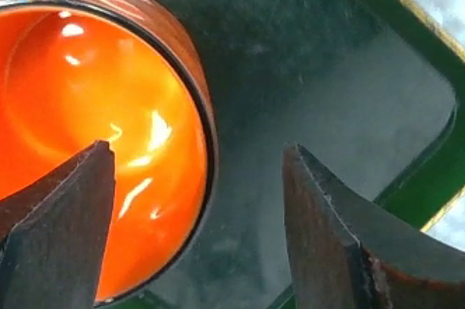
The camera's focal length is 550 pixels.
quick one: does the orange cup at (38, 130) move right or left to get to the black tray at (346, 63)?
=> Right.
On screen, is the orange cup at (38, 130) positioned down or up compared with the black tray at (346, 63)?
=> Down.
